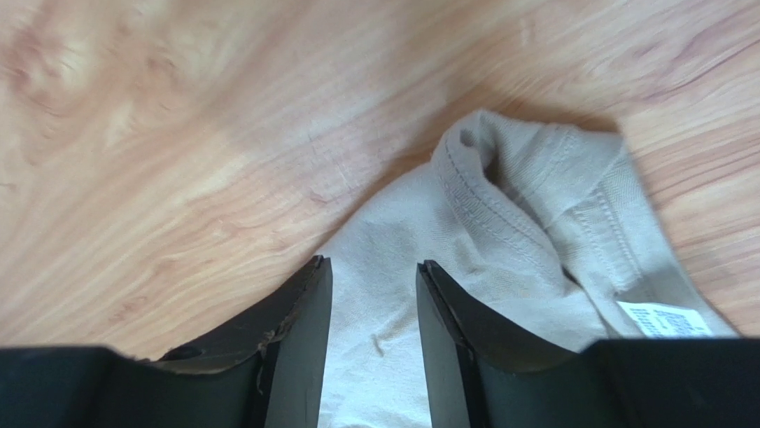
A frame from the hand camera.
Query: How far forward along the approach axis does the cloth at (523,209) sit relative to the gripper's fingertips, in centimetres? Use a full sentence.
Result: Along where the gripper points, the separation between its tips and the cloth is 2.5 cm.
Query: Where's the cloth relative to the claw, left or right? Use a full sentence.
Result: To line up with the cloth, the gripper must shift right.
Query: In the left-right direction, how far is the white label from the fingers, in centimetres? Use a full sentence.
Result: Relative to the jaws, the side-to-side position of the white label is 11.8 cm to the right.
